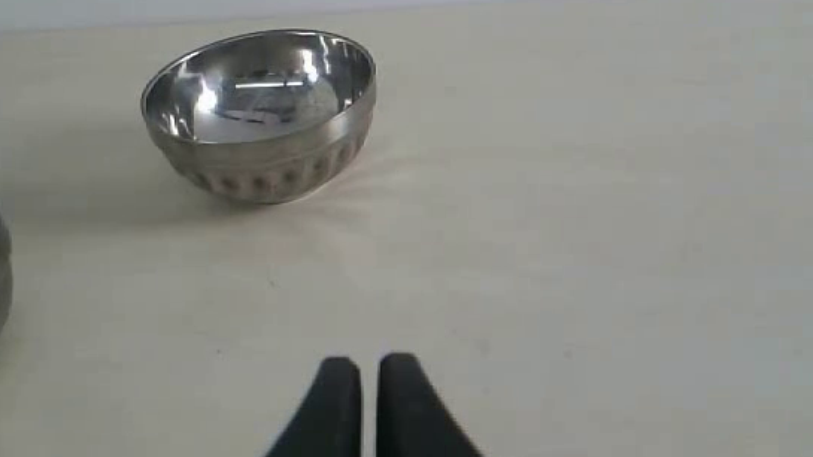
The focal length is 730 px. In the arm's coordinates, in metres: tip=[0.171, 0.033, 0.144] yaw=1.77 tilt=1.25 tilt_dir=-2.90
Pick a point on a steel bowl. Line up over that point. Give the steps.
Steel bowl: pixel (258, 115)
Spot straight below the gripper: below the picture
Error right in the picture ≈ -0.084 m
Error up in the picture ≈ 0.335 m
Picture right, in the arm's axes = (cos(yaw), sin(yaw)) = (cos(1.77), sin(1.77)) = (-0.198, 0.980)
Picture up, in the arm's axes = (-sin(yaw), cos(yaw)) = (-0.980, -0.198)
Move = error right × picture right + error up × picture up = -0.084 × (-0.198, 0.980) + 0.335 × (-0.980, -0.198) = (-0.312, -0.149) m
Target = tip + move = (0.171, 0.033) + (-0.312, -0.149) = (-0.141, -0.116) m
Length of the move = √((-0.312)² + (-0.149)²) = 0.346 m
Already lined up (within 0.02 m)? 0.346 ≥ 0.02, so no
